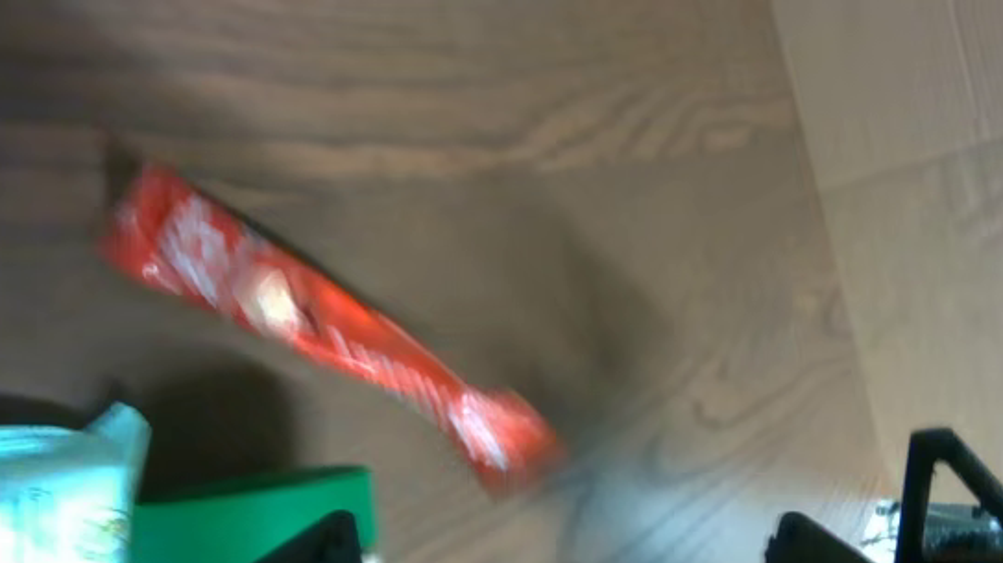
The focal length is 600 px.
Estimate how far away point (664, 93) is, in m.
0.469
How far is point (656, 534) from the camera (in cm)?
38.6
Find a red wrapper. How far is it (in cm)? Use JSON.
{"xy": [183, 248], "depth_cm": 20.2}
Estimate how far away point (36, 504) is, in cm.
14.4
